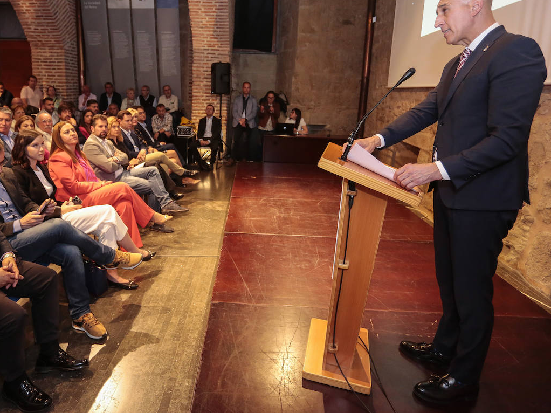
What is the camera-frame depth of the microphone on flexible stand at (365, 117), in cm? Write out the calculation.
Edge pixels: (410, 67), (340, 157)
True size parallel to the image plane ≈ 44.7 cm
Size in the image = √((410 − 340)² + (157 − 67)²) = 114 px
Focal length ≈ 410 px
Depth = focal length × true size / size in the image = 410 × 44.7 / 114 = 160.8 cm
